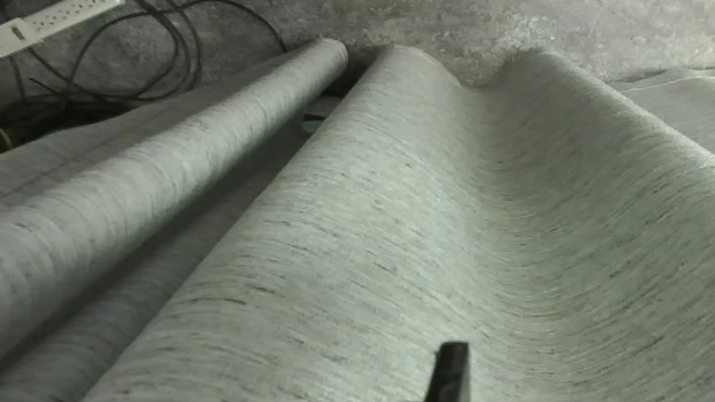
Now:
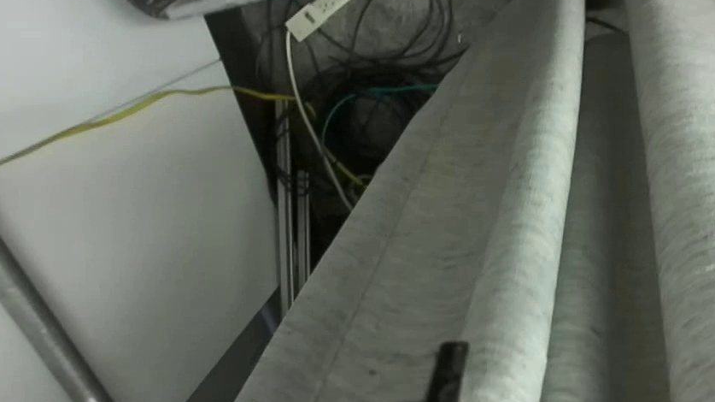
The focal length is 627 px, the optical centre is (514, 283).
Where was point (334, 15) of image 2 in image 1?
[52, 37]
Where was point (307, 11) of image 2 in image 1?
[16, 25]
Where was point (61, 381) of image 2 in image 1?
out of view
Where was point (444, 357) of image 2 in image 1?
on the gripper
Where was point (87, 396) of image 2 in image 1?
out of view
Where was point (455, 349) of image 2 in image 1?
on the gripper
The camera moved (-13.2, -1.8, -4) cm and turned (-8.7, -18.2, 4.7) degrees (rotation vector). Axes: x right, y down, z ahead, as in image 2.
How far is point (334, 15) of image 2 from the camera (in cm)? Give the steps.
In image 1: (52, 37)
Lens distortion: small
Corrected for the turn = (52, 37) rotated by (8.7, 18.2, -4.7) degrees = (271, -1)
Disparity in x = 271 - 334 = -63 px
Pixels from centre = 271 - 514 = -243 px
Depth = (focal length * move right - pixels from centre * move ahead) / disparity = (627 * (-13.2) - (-243) * (-4)) / (-63) = (-8276.4 - 972) / (-63) = -9248.4 / (-63) = 146.8 cm
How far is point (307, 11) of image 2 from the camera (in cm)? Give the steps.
In image 1: (16, 25)
Lens distortion: small
Corrected for the turn = (16, 25) rotated by (8.7, 18.2, -4.7) degrees = (243, -6)
Disparity in x = 243 - 307 = -64 px
Pixels from centre = 243 - 514 = -271 px
Depth = (focal length * move right - pixels from centre * move ahead) / disparity = (627 * (-13.2) - (-271) * (-4)) / (-64) = (-8276.4 - 1084) / (-64) = -9360.4 / (-64) = 146.3 cm
